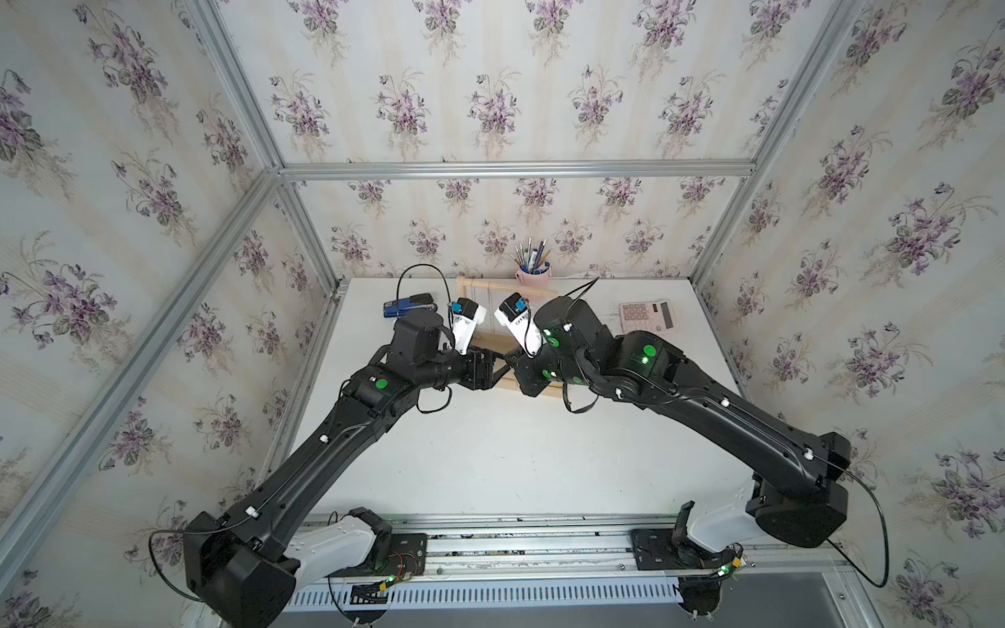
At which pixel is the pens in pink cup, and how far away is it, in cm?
(532, 260), 113.7 cm
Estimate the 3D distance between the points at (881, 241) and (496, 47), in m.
0.824
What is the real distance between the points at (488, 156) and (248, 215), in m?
0.560
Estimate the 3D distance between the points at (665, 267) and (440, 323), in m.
0.940
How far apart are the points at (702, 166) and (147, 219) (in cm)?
116.5
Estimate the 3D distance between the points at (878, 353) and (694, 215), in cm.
55.6
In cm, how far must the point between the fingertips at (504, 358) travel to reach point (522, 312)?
13.7
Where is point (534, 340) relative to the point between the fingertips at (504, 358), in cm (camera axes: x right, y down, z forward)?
4.1, -3.9, -13.0
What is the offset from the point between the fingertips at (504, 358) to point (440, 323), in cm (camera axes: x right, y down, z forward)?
-9.4, -6.2, -9.8
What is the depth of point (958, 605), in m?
0.576
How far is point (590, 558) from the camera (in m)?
0.751
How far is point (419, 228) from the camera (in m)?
1.127
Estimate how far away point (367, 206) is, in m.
1.064
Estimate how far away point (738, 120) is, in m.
0.909
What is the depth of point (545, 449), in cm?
89.1
